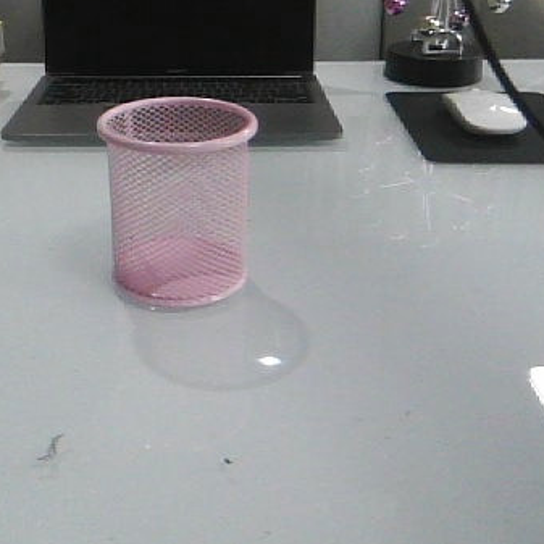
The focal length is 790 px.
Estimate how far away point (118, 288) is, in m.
0.46
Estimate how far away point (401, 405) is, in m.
0.37
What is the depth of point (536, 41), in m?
1.02
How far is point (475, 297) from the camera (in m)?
0.46
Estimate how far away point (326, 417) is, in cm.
36.3
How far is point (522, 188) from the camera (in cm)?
60.7
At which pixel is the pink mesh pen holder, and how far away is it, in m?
(179, 162), 0.415 m
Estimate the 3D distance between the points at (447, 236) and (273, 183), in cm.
14.6
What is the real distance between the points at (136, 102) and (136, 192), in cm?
7.5
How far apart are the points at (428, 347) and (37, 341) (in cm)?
20.4
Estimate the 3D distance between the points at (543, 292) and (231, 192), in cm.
19.4
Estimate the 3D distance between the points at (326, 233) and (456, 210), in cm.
10.3
